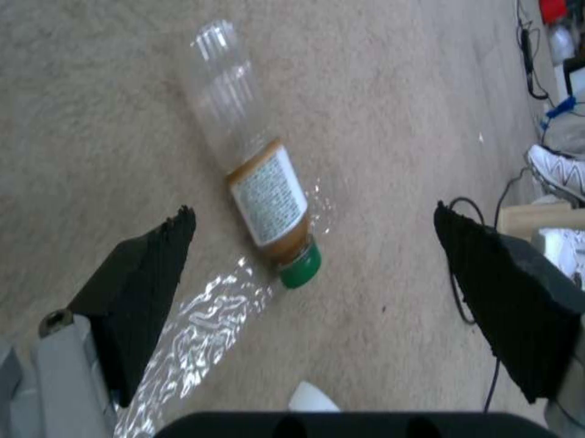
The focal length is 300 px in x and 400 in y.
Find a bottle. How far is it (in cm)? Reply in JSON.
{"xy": [224, 96], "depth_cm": 26.2}
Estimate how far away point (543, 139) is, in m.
1.567
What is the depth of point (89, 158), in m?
0.196
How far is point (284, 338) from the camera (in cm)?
29.1
